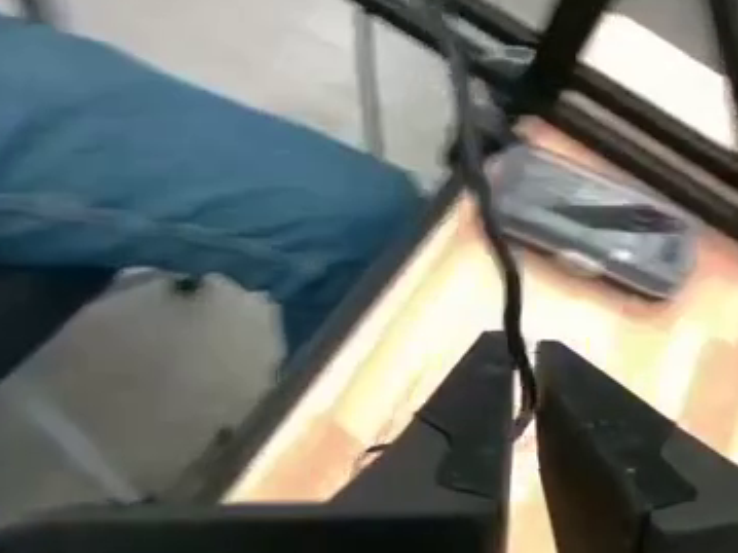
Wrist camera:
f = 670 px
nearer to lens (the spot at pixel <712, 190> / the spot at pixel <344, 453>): spot at pixel <344, 453>
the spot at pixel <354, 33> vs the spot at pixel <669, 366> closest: spot at pixel <669, 366>
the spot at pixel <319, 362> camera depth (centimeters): 41.3
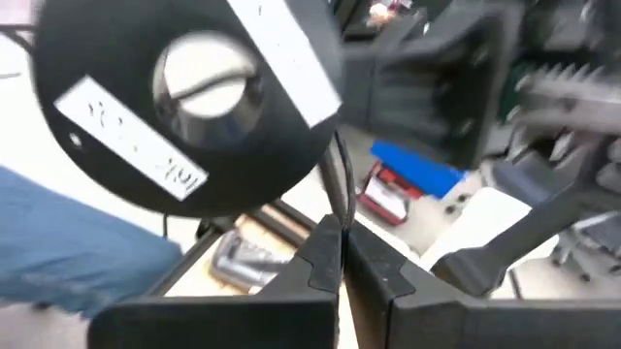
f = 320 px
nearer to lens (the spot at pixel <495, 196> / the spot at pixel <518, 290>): spot at pixel <495, 196>
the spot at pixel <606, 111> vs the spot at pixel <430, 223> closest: spot at pixel <606, 111>
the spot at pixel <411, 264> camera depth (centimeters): 7.1
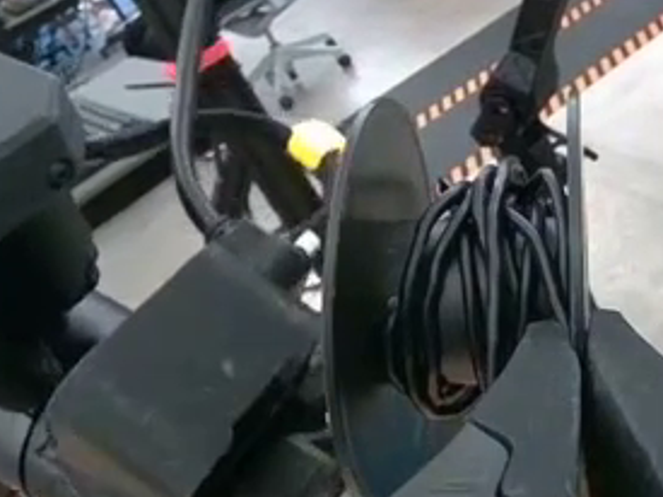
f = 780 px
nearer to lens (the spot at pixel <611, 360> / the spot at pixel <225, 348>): spot at pixel <611, 360>
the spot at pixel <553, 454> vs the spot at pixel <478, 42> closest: spot at pixel <553, 454>
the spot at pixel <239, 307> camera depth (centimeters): 17.5
